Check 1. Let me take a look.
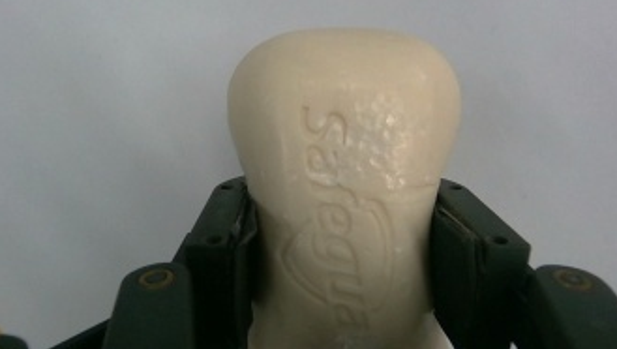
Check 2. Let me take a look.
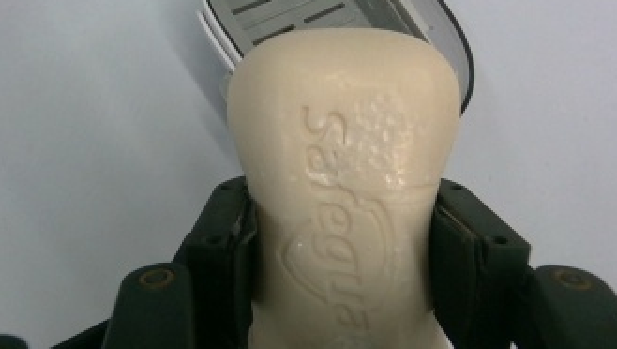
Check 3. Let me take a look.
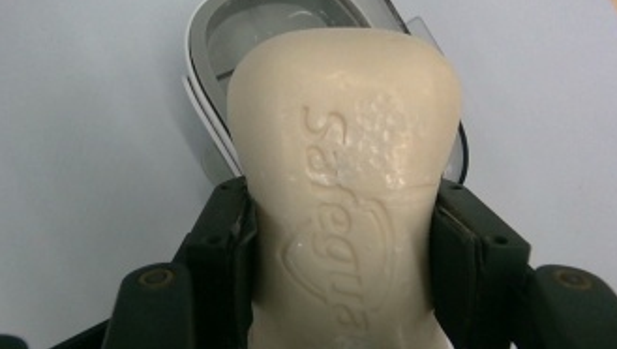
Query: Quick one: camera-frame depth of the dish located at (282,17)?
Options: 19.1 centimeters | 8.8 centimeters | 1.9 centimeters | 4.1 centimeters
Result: 19.1 centimeters
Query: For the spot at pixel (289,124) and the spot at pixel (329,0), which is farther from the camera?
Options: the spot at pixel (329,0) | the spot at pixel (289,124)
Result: the spot at pixel (329,0)
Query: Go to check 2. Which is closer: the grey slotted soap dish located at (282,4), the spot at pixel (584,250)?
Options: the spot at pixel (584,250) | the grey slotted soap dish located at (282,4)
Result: the grey slotted soap dish located at (282,4)
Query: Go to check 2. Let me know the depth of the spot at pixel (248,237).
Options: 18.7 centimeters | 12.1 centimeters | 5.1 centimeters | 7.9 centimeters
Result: 7.9 centimeters
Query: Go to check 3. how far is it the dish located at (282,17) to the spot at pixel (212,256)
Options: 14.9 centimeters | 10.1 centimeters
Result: 14.9 centimeters
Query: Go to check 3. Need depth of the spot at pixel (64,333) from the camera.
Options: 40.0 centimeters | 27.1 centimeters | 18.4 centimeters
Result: 18.4 centimeters
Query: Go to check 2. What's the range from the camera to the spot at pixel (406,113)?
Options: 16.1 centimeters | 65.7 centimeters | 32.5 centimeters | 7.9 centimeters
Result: 7.9 centimeters
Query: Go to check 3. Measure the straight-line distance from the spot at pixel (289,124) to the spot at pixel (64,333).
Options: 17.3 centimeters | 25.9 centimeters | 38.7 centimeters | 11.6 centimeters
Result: 17.3 centimeters
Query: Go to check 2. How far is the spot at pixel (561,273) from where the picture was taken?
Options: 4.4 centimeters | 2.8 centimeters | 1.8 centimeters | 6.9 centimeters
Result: 6.9 centimeters
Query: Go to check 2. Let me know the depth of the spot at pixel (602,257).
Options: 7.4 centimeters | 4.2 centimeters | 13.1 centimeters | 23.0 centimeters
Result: 23.0 centimeters
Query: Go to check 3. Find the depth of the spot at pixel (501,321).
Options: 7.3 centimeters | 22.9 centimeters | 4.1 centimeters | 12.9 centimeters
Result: 7.3 centimeters
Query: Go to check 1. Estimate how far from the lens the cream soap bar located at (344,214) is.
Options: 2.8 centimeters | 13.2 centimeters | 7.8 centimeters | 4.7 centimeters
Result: 7.8 centimeters
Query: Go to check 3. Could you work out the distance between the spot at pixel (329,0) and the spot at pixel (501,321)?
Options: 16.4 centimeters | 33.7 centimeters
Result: 16.4 centimeters
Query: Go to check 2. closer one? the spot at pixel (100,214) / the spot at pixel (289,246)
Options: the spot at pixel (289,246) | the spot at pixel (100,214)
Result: the spot at pixel (289,246)
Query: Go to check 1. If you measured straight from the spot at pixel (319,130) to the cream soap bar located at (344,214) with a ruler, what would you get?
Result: 1.7 centimeters
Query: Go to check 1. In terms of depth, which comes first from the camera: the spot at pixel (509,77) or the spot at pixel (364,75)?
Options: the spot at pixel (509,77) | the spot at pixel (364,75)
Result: the spot at pixel (364,75)
